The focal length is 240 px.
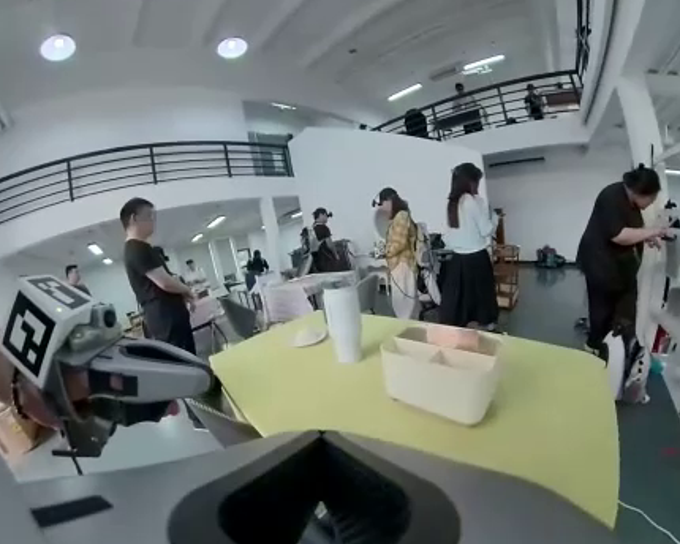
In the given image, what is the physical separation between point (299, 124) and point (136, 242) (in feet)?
25.09

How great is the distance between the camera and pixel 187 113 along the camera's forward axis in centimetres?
406.6

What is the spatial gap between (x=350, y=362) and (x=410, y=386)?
0.892 feet

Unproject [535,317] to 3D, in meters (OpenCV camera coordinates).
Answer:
(2.299, 0.438, 2.341)

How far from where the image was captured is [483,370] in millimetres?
316

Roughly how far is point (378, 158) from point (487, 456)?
4432mm

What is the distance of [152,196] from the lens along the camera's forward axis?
11.486 ft

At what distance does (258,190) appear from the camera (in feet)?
16.63

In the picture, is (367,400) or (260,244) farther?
(260,244)

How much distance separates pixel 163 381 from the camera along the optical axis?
0.476 ft

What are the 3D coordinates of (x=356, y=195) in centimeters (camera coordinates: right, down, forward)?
(32.0, -146.8, 455.2)

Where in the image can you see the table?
(551, 410)

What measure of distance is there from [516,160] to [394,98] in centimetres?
495.3

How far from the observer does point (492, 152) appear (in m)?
3.96

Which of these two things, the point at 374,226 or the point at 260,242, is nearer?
the point at 374,226

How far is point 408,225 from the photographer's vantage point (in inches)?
88.69

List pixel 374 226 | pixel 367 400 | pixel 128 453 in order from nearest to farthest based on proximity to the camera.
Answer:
pixel 367 400, pixel 128 453, pixel 374 226

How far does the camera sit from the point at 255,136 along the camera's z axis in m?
6.35
